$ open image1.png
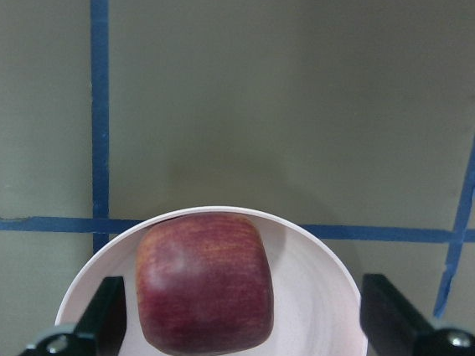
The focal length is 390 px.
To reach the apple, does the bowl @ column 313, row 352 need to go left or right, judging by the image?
left
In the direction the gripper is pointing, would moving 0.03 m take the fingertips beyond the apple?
yep
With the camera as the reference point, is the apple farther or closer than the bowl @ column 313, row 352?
closer
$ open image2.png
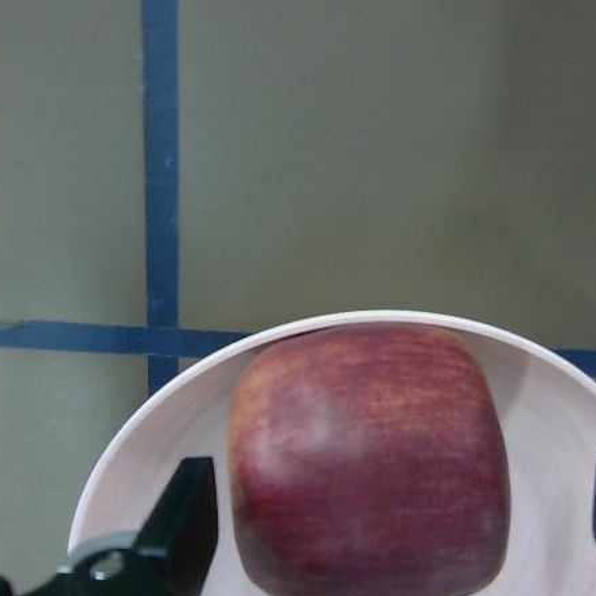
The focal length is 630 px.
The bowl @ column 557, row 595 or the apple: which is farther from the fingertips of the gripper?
the bowl
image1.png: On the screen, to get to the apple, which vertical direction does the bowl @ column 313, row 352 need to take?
up
